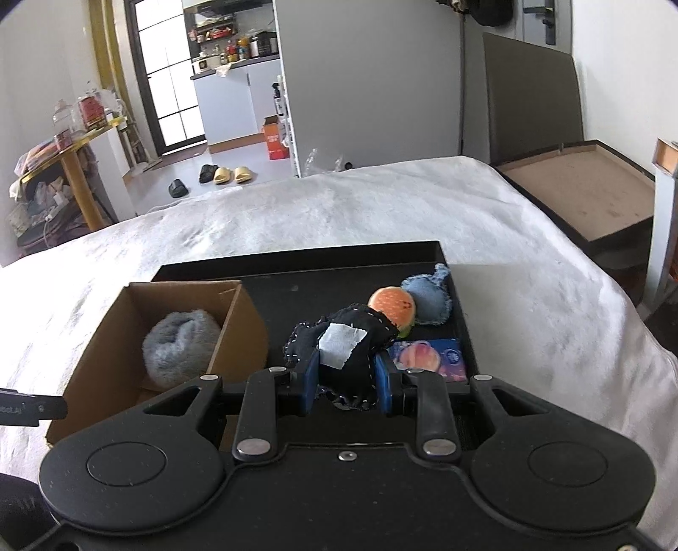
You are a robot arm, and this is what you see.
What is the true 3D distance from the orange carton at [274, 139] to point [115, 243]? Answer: 159.5 cm
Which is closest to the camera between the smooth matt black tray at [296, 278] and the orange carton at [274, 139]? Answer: The smooth matt black tray
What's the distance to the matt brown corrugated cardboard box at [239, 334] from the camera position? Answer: 23.9 cm
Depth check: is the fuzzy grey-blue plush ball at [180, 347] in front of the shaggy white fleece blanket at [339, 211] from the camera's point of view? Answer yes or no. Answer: Yes
